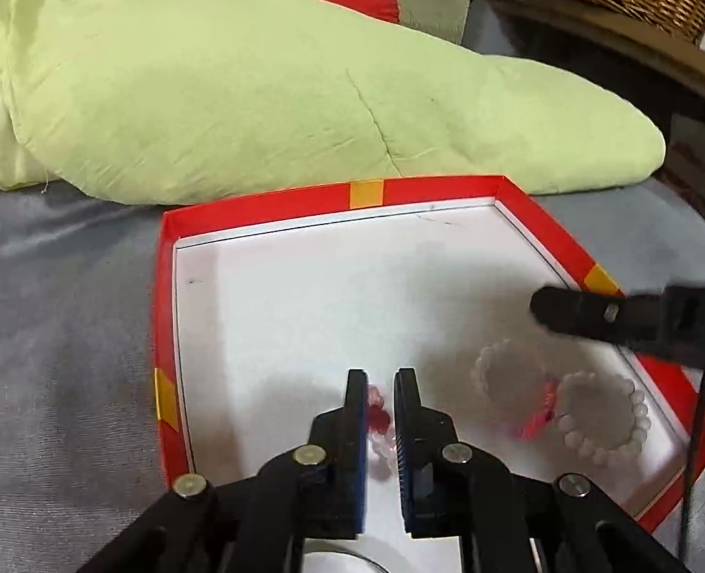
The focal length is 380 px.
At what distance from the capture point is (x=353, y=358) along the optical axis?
193 millimetres

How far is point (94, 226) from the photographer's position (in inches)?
10.35

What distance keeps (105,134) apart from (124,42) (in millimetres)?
66

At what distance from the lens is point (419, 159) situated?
0.968 ft

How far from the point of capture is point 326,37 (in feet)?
0.784

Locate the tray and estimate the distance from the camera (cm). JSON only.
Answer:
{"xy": [171, 291], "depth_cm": 20.1}

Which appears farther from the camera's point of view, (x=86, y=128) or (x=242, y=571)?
(x=86, y=128)

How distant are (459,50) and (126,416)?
0.379 meters

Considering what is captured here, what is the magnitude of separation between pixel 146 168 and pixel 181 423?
17.6 centimetres

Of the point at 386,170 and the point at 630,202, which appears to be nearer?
the point at 386,170

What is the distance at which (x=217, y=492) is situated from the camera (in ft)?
0.236

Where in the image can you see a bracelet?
[376,414]

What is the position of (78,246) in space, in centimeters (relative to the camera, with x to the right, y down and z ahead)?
(-22.0, -3.1, 24.8)

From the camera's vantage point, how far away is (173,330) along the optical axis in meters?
0.190

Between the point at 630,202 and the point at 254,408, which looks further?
the point at 630,202

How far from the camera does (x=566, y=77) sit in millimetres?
369

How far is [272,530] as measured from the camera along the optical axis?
57mm

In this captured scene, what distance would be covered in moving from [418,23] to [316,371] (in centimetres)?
86.1

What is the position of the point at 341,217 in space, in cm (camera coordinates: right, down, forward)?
(-0.8, -4.8, 26.6)
